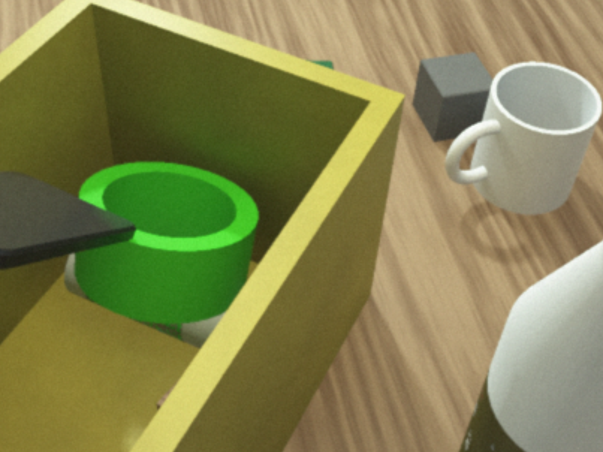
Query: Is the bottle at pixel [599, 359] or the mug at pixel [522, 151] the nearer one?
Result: the bottle
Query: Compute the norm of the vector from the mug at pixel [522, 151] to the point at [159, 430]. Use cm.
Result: 37.5 cm
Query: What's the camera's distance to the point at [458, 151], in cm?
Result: 63.1 cm
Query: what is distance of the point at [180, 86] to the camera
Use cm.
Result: 54.0 cm
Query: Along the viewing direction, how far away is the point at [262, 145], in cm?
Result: 54.2 cm
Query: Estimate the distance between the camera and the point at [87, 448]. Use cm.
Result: 52.2 cm
